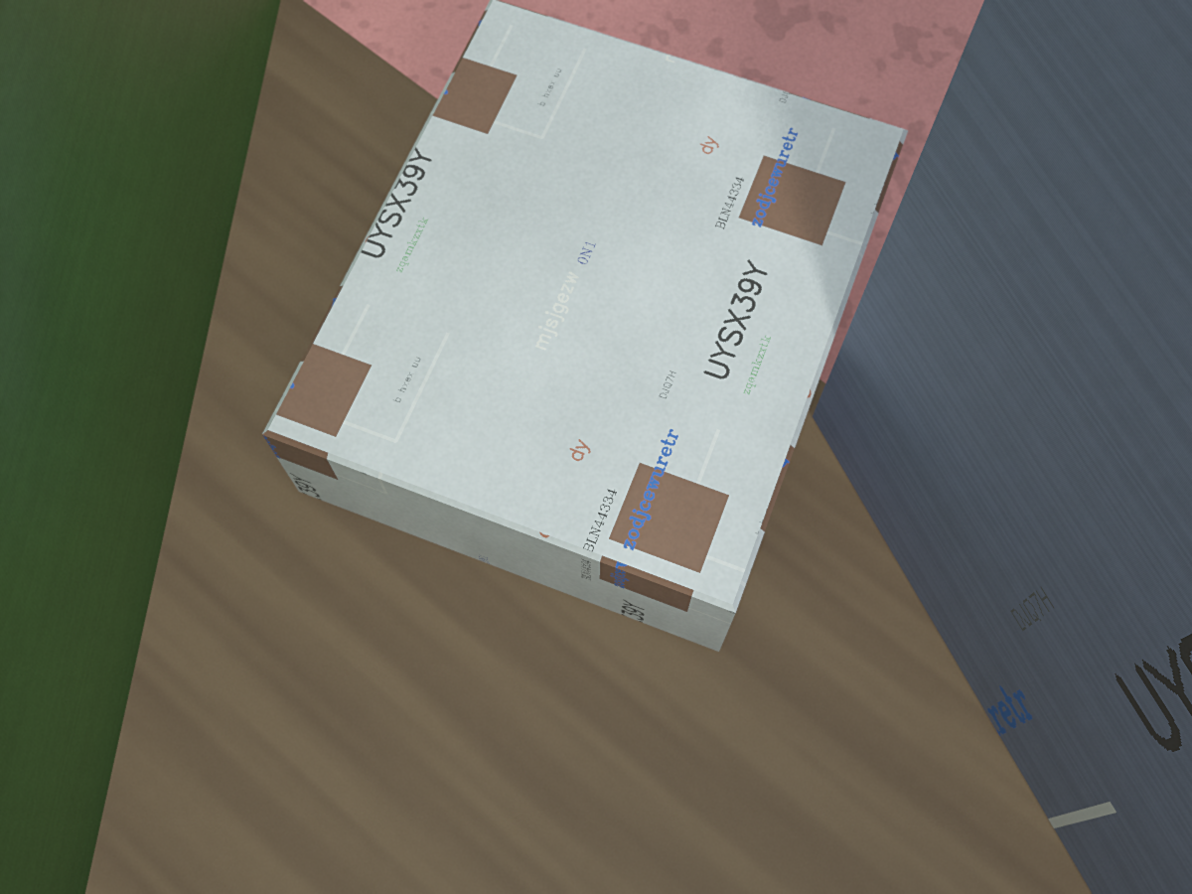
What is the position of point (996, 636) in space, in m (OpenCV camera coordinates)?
(0.059, 0.028, 0.185)

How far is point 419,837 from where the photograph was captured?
196 millimetres

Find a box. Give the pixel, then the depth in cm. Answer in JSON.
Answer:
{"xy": [591, 319], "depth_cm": 19.8}

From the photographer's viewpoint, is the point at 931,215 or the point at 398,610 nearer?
the point at 931,215

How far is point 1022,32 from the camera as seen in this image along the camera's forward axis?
12.0cm

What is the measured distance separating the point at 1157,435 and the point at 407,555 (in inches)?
4.89

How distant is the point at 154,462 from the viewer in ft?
0.68

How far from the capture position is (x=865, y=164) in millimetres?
208

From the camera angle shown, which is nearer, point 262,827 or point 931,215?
point 931,215

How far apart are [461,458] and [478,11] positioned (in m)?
0.11

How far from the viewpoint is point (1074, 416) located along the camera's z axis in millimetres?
140

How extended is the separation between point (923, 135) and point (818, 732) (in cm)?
11.6

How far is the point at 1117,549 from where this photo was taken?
143 mm

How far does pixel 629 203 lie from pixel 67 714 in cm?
11.5

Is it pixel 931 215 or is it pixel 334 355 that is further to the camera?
pixel 334 355

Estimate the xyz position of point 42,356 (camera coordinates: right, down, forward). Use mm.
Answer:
(-72, -12, 165)

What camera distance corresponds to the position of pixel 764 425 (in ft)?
0.63

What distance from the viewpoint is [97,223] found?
0.18 meters
